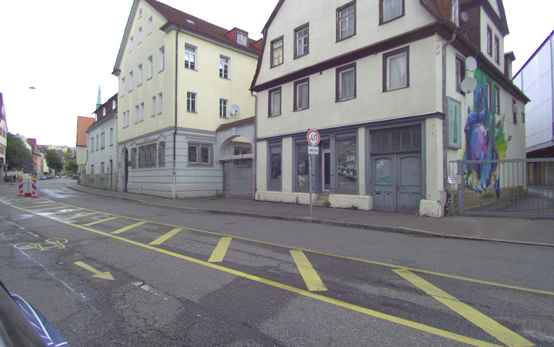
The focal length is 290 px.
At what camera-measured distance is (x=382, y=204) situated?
12259 millimetres

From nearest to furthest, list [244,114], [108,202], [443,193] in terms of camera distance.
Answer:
1. [443,193]
2. [108,202]
3. [244,114]

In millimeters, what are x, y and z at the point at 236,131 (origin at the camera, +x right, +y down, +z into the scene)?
(-2706, -2668, 19286)

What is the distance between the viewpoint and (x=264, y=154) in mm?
17141

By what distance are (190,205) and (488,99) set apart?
16.6 metres

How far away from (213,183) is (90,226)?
12.4m

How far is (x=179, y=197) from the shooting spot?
19.0 metres

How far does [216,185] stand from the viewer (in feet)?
68.4

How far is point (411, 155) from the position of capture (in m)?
11.5

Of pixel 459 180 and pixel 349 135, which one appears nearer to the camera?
pixel 459 180

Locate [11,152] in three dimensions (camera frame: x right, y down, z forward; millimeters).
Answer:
(-57031, -4352, 61791)

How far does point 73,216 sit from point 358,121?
12.0m

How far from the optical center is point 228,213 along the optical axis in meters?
12.8

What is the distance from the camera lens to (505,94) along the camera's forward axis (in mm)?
17433

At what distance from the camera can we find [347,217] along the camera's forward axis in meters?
10.9

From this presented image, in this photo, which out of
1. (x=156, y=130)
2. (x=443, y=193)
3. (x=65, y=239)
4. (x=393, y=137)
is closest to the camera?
(x=65, y=239)

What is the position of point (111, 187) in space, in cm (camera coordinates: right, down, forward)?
(-1616, 128, 2838)

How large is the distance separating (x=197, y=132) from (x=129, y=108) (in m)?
8.73

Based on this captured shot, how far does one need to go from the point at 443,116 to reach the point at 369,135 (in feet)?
9.05

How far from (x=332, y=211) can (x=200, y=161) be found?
1128cm

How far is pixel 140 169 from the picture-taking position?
2292 cm

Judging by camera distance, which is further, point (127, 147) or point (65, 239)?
point (127, 147)

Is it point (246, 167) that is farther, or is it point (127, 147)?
point (127, 147)
